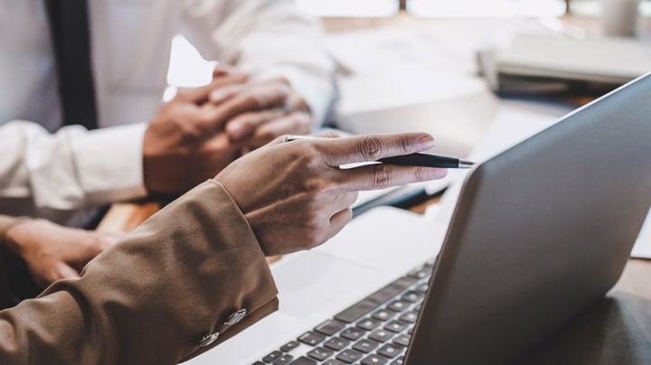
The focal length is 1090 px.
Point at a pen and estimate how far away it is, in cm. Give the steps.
Position in the image: (411, 157)
Edges: (283, 139), (471, 166)
Apparent size = √((471 - 283)² + (166 - 139)²) = 190 px
Real size ≈ 12.5 cm
Distance from the camera = focal length × real size / apparent size = 1090 × 12.5 / 190 = 71.7 cm
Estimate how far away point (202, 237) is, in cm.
72.2
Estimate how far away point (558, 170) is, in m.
0.65
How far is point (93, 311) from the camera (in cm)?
70.4
